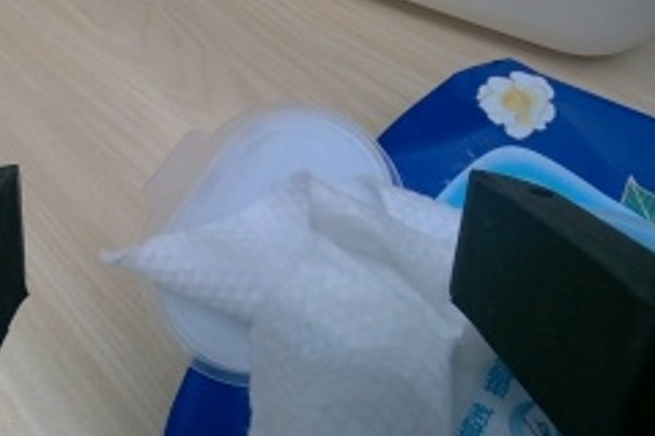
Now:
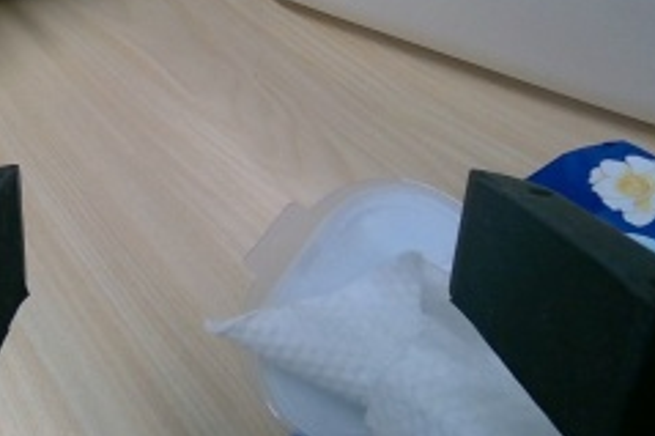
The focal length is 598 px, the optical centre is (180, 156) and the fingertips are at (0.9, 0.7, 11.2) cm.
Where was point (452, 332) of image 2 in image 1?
[340, 247]
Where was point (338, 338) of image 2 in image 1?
[231, 260]
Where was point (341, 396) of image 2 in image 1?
[234, 315]
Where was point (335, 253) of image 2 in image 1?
[234, 178]
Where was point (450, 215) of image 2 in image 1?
[348, 137]
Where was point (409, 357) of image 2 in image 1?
[299, 274]
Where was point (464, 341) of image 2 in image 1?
[350, 255]
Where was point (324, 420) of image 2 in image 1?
[219, 340]
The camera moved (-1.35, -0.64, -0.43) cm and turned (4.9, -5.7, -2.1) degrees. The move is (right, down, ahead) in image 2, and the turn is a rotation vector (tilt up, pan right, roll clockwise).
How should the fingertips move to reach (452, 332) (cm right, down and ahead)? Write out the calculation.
Match in image 1: (340, 247)
Lens distortion: small
With the camera's turn undone = (340, 247) rotated by (-4.9, 5.7, 2.1) degrees = (405, 311)
Shift in x = 405 - 452 = -47 px
Pixels from centre = 405 - 180 = 225 px
Depth = (focal length · move right - pixels from centre · move ahead) / shift = (598 · (-1.35) - 225 · (-0.43)) / (-47) = (-807.3 - (-96.75)) / (-47) = -710.55 / (-47) = 15.1 cm
Right of the camera = (x - centre x) · depth / focal length = (452 - 180) · 15.1 / 598 = 6.9 cm
Down from the camera = (y - centre y) · depth / focal length = (332 - 156) · 15.1 / 598 = 4.4 cm
From the fingertips = (right, down, depth) - fingertips = (6.9, 4.4, 15.1) - (0.9, 0.7, 11.2) = (6.0, 3.7, 3.9) cm
Would closing now pinch that exact spot? no
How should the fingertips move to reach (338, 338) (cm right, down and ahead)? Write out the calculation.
Match in image 1: (231, 260)
Lens distortion: small
With the camera's turn undone = (231, 260) rotated by (-4.9, 5.7, 2.1) degrees = (288, 318)
Shift in x = 288 - 338 = -50 px
Pixels from centre = 288 - 180 = 108 px
Depth = (focal length · move right - pixels from centre · move ahead) / shift = (598 · (-1.35) - 108 · (-0.43)) / (-50) = (-807.3 - (-46.44)) / (-50) = -760.86 / (-50) = 15.2 cm
Right of the camera = (x - centre x) · depth / focal length = (338 - 180) · 15.2 / 598 = 4.0 cm
Down from the camera = (y - centre y) · depth / focal length = (338 - 156) · 15.2 / 598 = 4.6 cm
From the fingertips = (right, down, depth) - fingertips = (4.0, 4.6, 15.2) - (0.9, 0.7, 11.2) = (3.1, 3.9, 4.0) cm
Would closing now pinch that exact spot? no
